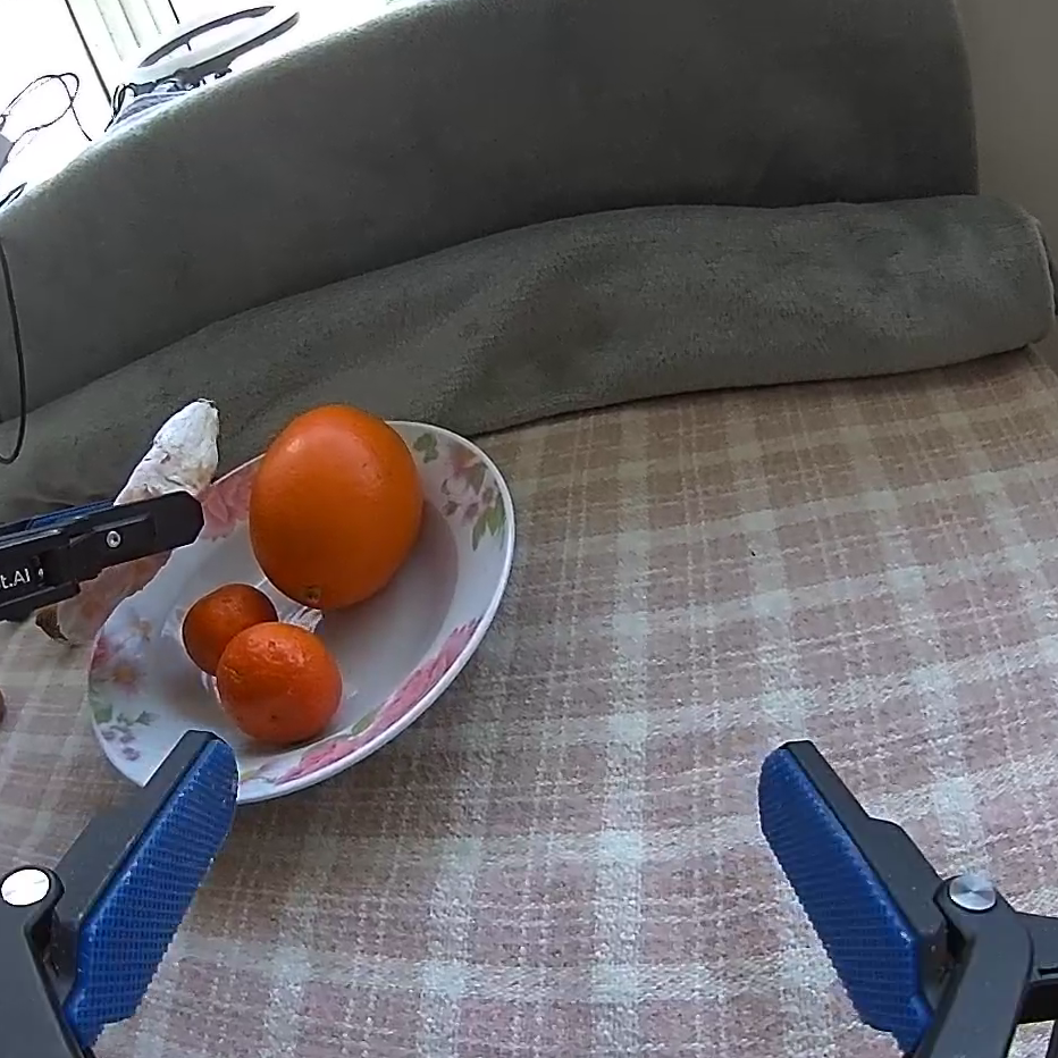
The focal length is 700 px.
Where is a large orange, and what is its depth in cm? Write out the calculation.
Pixel: (333, 498)
Edges: (295, 598), (374, 416)
Size in pixels = √((374 − 295)² + (598 − 416)²) = 198 px
Actual size ≈ 7.0 cm
Distance = focal length × actual size ÷ size in pixels = 700 × 7.0 ÷ 198 = 24.7 cm
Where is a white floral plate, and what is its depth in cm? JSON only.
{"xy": [403, 647], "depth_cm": 23.7}
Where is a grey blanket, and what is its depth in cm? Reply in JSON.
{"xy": [522, 196], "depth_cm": 29.4}
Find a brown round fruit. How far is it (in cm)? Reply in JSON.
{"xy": [226, 611], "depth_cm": 23.8}
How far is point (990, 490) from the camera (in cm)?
21.6
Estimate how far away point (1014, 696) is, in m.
0.16
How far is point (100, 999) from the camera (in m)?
0.06
